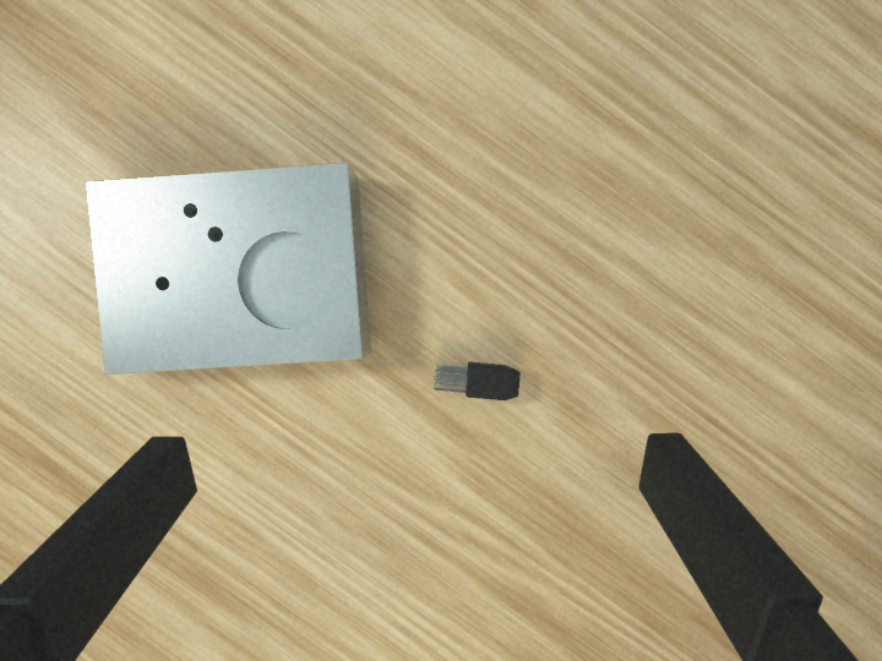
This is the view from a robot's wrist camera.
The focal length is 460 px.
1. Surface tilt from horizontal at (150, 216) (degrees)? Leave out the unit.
0
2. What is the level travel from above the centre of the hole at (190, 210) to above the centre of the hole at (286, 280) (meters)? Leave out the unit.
0.05
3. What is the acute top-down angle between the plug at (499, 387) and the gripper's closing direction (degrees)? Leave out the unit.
5
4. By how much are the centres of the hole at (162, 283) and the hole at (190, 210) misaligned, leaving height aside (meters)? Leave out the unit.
0.03
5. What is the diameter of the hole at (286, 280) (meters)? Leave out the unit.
0.04
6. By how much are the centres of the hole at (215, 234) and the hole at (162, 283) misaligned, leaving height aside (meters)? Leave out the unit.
0.03
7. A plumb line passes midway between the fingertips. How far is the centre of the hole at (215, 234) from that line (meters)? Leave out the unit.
0.11
